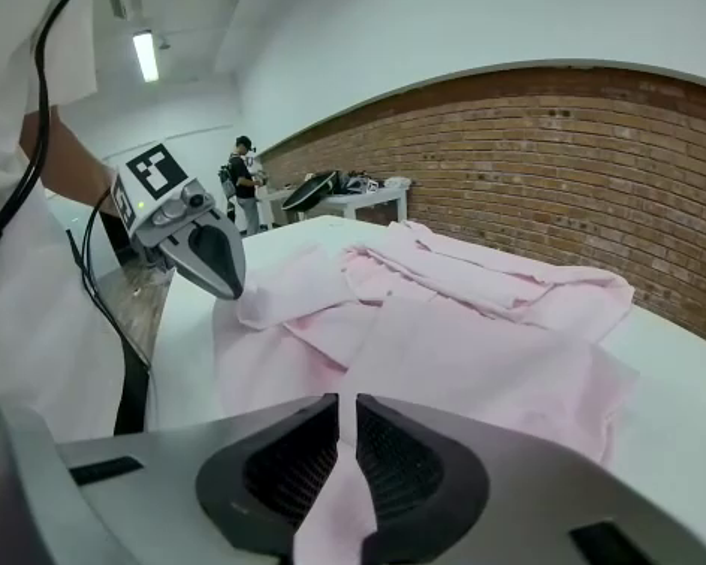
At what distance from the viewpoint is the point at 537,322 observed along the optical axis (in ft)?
0.72

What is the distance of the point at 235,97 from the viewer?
3196mm

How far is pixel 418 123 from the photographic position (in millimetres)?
1313

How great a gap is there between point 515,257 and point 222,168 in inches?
130.46

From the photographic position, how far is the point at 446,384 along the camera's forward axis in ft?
0.55

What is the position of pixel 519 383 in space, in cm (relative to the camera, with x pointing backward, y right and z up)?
(-15.4, 13.8, -8.2)

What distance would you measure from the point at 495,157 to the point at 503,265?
110.1 cm

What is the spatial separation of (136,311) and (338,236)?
2.94 m

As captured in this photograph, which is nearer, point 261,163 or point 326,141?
point 326,141

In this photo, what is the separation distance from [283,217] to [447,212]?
119.92 inches

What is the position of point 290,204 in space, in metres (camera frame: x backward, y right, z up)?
(-1.418, -0.406, 0.518)

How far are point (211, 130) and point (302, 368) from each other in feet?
15.65

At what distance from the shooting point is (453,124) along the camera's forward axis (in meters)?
1.14

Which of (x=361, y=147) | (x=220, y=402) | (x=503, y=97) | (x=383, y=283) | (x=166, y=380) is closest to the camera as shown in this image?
(x=220, y=402)

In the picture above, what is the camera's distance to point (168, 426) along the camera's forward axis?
6.31 inches

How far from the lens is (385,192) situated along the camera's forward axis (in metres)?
1.48

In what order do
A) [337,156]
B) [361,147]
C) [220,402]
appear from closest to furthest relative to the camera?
[220,402]
[361,147]
[337,156]

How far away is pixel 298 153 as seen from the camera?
264.8 centimetres

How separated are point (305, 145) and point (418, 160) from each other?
5.312ft

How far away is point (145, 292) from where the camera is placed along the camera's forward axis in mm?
2492

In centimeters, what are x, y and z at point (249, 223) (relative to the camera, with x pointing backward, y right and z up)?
(-296.0, -145.5, 83.6)

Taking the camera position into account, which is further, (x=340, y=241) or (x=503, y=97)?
(x=503, y=97)

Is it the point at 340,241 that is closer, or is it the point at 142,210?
the point at 142,210
